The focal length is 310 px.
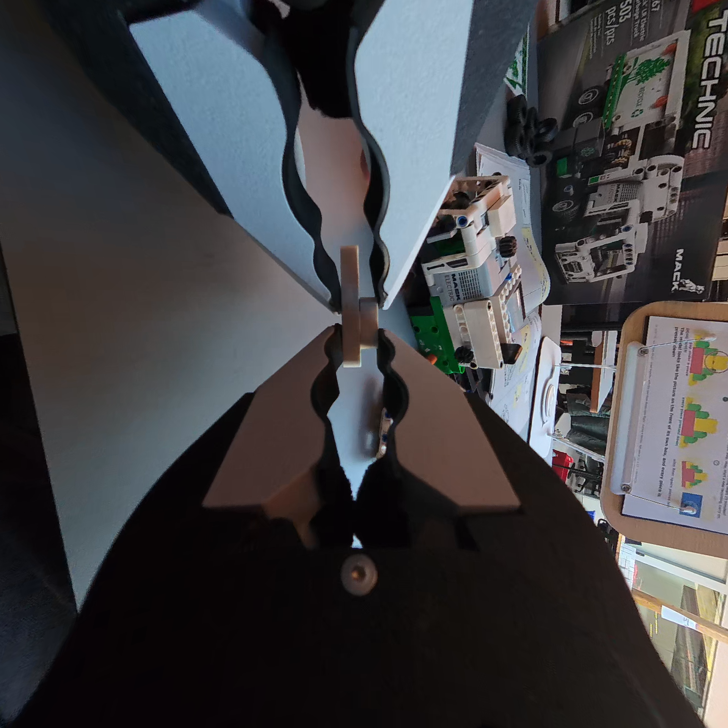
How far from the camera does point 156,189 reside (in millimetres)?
115

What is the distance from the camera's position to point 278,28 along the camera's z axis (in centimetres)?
7.5

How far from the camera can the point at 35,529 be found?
9.9 centimetres

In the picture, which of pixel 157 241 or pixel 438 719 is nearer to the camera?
pixel 438 719

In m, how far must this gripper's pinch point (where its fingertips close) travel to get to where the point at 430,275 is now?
0.081

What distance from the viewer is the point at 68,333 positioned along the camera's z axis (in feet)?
0.331

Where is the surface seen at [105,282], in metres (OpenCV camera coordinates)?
(-0.090, -0.029, 0.107)

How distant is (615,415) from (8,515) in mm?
584

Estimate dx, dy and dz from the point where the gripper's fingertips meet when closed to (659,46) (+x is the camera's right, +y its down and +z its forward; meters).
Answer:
(0.328, -0.336, 0.185)

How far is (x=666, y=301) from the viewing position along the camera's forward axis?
428 mm

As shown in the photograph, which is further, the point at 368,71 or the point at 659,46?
the point at 659,46

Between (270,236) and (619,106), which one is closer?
(270,236)

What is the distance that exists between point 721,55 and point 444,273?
1.406 feet

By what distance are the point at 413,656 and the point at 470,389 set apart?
26.5cm

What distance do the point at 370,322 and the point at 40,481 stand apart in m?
0.126

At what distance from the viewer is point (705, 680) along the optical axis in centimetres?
441.6

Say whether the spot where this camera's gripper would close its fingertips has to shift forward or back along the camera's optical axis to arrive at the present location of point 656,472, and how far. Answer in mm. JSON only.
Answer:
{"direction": "forward", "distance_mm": 273}

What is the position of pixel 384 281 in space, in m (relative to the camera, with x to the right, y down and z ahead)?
(0.008, -0.032, 0.117)

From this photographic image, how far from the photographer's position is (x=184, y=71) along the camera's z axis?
64 millimetres

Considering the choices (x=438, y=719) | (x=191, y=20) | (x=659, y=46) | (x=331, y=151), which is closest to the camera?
(x=438, y=719)

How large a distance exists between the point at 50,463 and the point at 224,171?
108mm

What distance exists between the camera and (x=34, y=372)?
0.315ft

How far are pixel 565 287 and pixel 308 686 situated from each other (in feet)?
1.927

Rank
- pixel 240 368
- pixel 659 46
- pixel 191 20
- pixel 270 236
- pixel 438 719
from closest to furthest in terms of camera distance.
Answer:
1. pixel 438 719
2. pixel 191 20
3. pixel 270 236
4. pixel 240 368
5. pixel 659 46

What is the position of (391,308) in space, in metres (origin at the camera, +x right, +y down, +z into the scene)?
(0.020, -0.041, 0.223)

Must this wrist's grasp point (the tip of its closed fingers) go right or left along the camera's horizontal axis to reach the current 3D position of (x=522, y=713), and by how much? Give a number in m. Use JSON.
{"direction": "right", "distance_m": 0.020}

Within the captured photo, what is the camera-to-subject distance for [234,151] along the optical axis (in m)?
0.077
